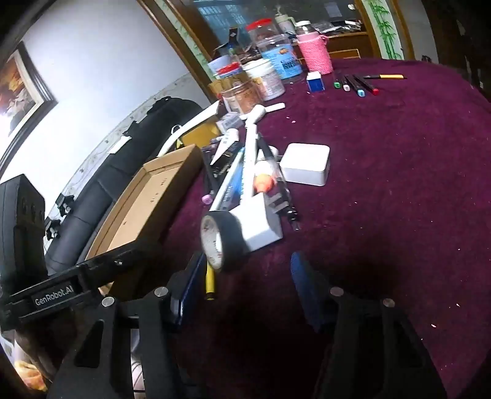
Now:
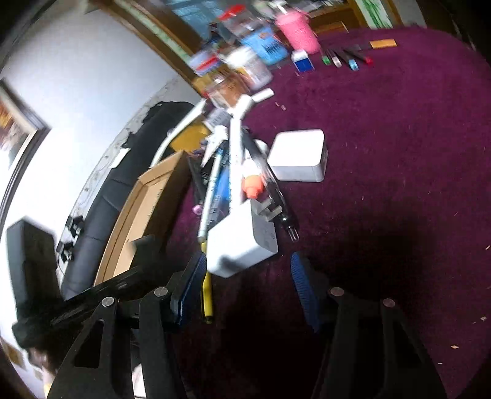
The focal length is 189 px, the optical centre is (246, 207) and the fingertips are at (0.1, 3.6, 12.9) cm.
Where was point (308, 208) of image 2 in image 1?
[310, 206]
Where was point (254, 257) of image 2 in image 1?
[262, 240]
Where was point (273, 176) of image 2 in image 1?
[283, 177]
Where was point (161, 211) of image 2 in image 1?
[168, 198]
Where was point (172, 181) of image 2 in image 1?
[182, 171]
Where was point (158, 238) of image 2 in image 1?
[161, 223]
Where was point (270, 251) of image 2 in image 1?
[276, 235]
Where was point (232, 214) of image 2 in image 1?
[242, 204]
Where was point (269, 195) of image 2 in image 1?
[278, 191]
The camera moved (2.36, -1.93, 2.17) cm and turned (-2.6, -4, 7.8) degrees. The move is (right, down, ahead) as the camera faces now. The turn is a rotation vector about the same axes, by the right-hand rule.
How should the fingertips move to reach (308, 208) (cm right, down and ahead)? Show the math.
Match in image 1: (310, 206)
Lens distortion: small
Corrected for the turn = (310, 206) rotated by (2.6, 4, -7.8) degrees = (324, 187)
Parallax in y = 187 - 208 = -21 px
Pixels from centre = 187 - 207 = -20 px
Depth = (focal length * move down - pixels from centre * move ahead) / parallax = (189 * (-1.93) - (-20) * 2.17) / (-21) = (-364.77 - (-43.4)) / (-21) = -321.37 / (-21) = 15.3 cm
Right of the camera: about 5.2 cm
Down from the camera: about 0.1 cm
From the fingertips = (right, down, depth) - fingertips = (5.2, 0.1, 15.3) - (0.1, 3.6, 12.9) = (5.1, -3.5, 2.4) cm
Between the fingers? no
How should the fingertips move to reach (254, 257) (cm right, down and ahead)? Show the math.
Match in image 1: (262, 240)
Lens distortion: small
Corrected for the turn = (262, 240) rotated by (2.6, 4, -7.8) degrees = (279, 228)
Parallax in y = 228 - 257 = -29 px
Pixels from centre = 228 - 207 = 21 px
Depth = (focal length * move down - pixels from centre * move ahead) / parallax = (189 * (-1.93) - 21 * 2.17) / (-29) = (-364.77 - 45.57) / (-29) = -410.34 / (-29) = 14.1 cm
Right of the camera = (x - centre x) * depth / focal length = (254 - 246) * 14.1 / 189 = 0.6 cm
Down from the camera = (y - centre y) * depth / focal length = (257 - 207) * 14.1 / 189 = 3.7 cm
From the fingertips = (right, down, depth) - fingertips = (0.6, 3.7, 14.1) - (0.1, 3.6, 12.9) = (0.5, 0.1, 1.2) cm
Between the fingers? maybe
